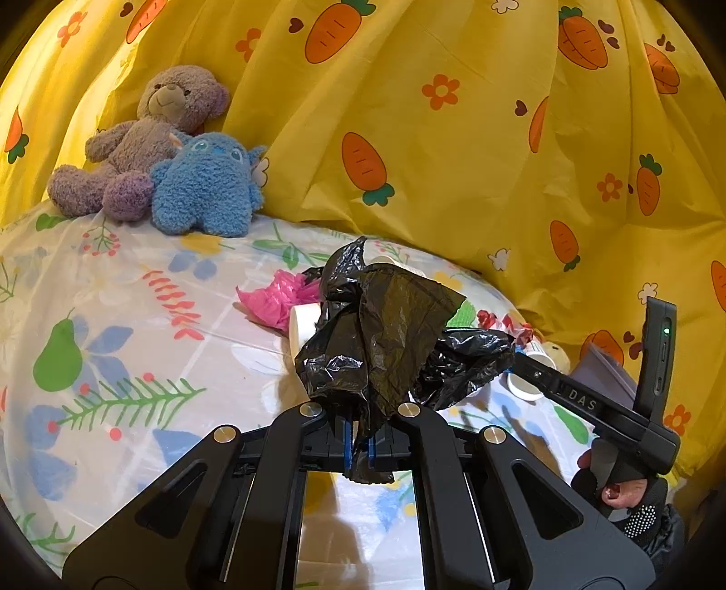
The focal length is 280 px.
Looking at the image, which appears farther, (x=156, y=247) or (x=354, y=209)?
(x=354, y=209)

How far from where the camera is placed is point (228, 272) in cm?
32.0

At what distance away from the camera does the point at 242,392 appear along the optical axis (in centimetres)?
19.3

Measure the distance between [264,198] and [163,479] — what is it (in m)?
0.479

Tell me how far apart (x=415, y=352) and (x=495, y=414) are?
0.861 ft

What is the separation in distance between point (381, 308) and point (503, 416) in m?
0.274

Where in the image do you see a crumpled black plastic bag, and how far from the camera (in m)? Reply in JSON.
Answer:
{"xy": [385, 336], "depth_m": 0.088}

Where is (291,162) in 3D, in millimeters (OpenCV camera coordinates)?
(-112, -211, 415)

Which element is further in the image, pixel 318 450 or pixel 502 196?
pixel 502 196

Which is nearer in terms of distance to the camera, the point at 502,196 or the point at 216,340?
the point at 216,340

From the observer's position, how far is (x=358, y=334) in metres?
0.095

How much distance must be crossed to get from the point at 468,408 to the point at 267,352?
0.710 feet

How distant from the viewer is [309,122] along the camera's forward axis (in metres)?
0.377

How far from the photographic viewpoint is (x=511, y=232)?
510mm

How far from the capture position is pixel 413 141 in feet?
1.610

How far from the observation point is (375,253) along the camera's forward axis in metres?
0.515

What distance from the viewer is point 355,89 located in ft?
1.147

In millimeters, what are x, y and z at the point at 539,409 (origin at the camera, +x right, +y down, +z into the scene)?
(248, 166, 295)
